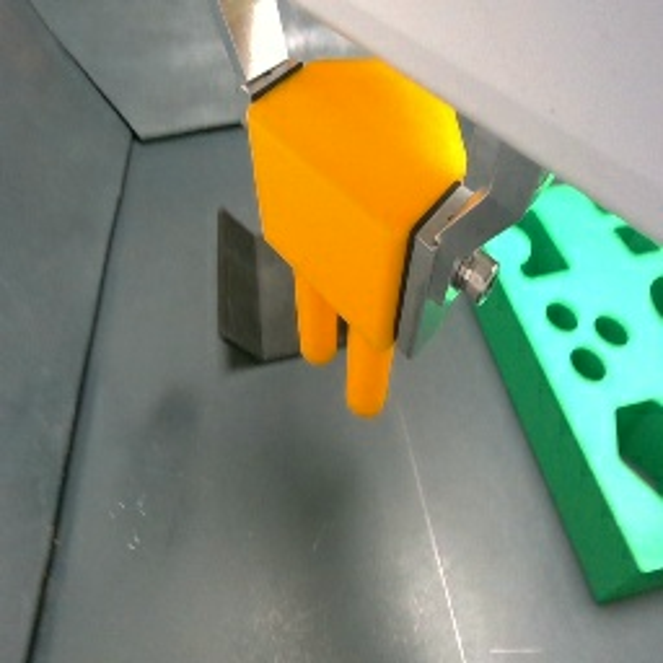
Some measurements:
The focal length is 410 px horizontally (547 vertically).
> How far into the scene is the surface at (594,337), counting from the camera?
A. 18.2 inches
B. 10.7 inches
B
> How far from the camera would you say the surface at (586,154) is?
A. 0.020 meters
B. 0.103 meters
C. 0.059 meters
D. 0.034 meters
C
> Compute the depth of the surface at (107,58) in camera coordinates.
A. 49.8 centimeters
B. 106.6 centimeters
A
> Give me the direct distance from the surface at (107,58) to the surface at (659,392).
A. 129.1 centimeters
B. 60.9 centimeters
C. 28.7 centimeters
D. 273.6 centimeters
B
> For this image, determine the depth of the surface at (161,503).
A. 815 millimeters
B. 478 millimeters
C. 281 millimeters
C
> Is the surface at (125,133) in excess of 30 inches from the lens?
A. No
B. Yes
A
